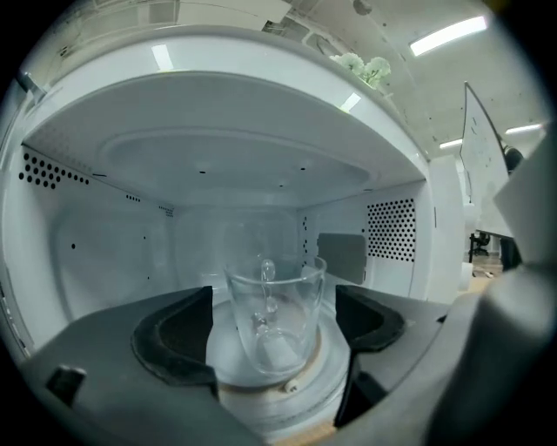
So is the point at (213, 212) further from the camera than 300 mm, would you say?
nope
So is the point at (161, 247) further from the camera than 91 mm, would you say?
yep
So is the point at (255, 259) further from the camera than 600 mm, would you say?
nope
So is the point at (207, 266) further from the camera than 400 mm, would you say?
nope
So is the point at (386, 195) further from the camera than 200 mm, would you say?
nope
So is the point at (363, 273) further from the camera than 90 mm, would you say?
yep
